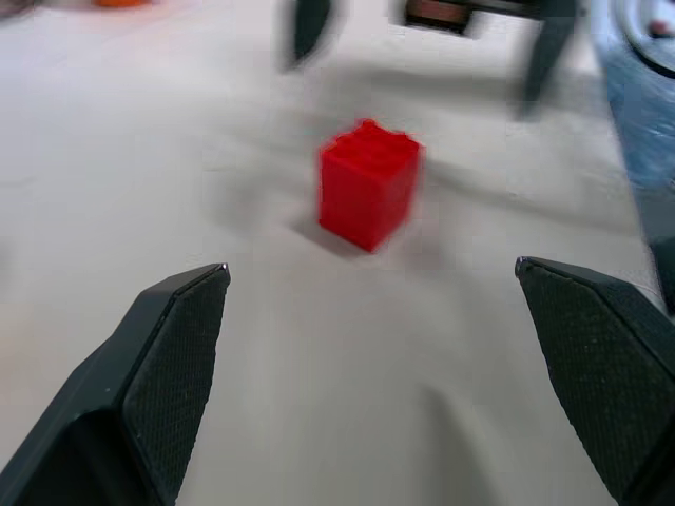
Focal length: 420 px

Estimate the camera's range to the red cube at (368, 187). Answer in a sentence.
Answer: That's 0.151 m.
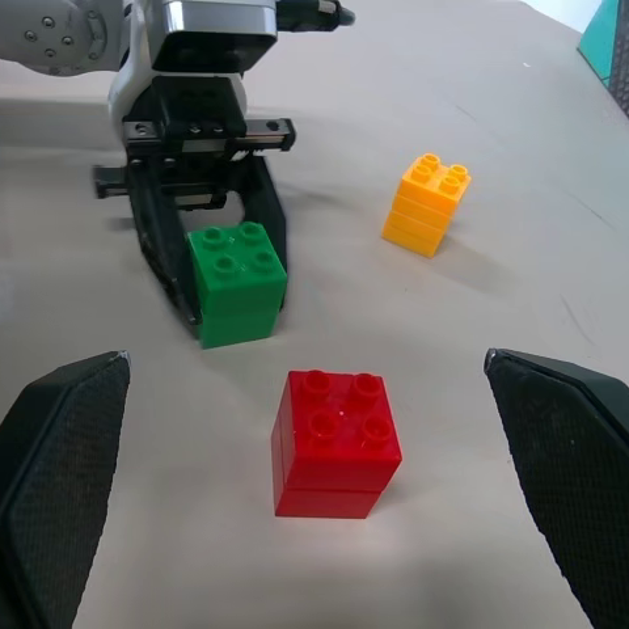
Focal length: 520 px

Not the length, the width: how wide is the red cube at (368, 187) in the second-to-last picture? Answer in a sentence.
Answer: I'd say 0.043 m.
